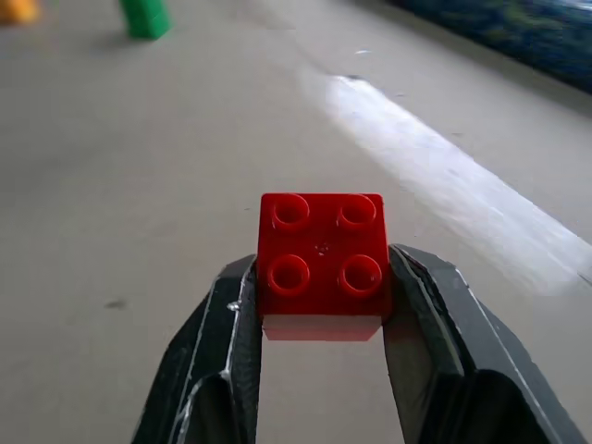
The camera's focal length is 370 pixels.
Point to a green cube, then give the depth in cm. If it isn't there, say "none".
x=145, y=18, 32.0 cm

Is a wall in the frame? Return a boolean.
False

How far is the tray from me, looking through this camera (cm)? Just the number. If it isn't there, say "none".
none

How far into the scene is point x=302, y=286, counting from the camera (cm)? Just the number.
8.2

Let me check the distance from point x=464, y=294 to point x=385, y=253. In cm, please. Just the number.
2.2

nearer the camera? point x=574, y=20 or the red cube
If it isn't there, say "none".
red cube

